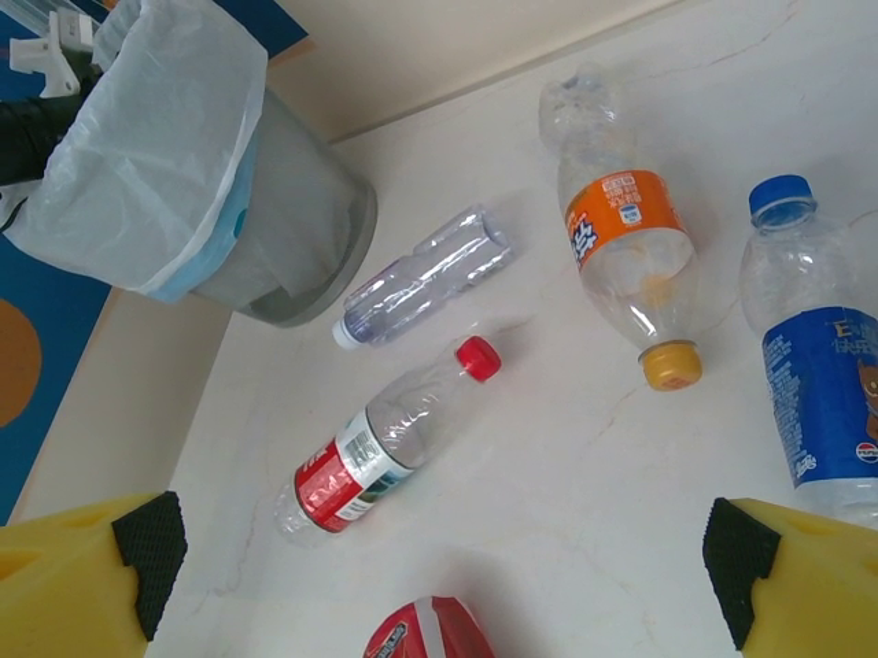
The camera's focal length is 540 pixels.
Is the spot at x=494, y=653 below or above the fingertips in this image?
The spot at x=494, y=653 appears below the fingertips in the image.

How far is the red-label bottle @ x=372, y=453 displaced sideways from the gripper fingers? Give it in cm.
Around 5.1 cm to the left.

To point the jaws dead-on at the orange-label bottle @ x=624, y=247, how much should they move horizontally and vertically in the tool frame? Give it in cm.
It's 10.8 cm to the right and 2.8 cm down in the gripper's frame.

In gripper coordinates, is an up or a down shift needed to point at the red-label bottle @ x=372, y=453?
In gripper coordinates, the vertical direction toward the red-label bottle @ x=372, y=453 is down.

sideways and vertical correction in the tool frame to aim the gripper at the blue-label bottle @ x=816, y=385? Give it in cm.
The in-plane displacement from the gripper axis to the blue-label bottle @ x=816, y=385 amounts to 16.4 cm to the right and 5.5 cm down.

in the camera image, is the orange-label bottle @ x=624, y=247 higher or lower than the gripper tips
In the camera image, the orange-label bottle @ x=624, y=247 appears higher than the gripper tips.

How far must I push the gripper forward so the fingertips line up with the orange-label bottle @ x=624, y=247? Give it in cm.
I'd say 23.9 cm.

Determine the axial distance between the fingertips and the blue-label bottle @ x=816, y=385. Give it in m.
I'd say 0.131 m.

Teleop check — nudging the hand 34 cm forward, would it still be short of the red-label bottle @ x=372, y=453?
no

